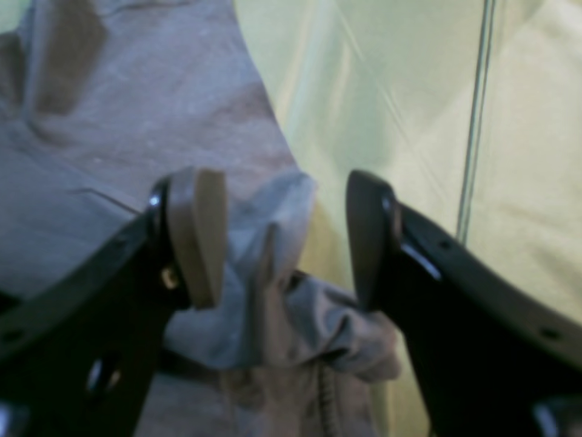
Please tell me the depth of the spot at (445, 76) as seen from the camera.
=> About 10.3 in.
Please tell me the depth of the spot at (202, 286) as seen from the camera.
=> About 3.5 in.
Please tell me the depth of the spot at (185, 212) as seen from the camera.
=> About 3.2 in.
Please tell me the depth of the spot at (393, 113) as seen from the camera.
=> About 9.6 in.
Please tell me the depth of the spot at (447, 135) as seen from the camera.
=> About 9.7 in.
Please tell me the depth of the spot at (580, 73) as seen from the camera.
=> About 10.9 in.
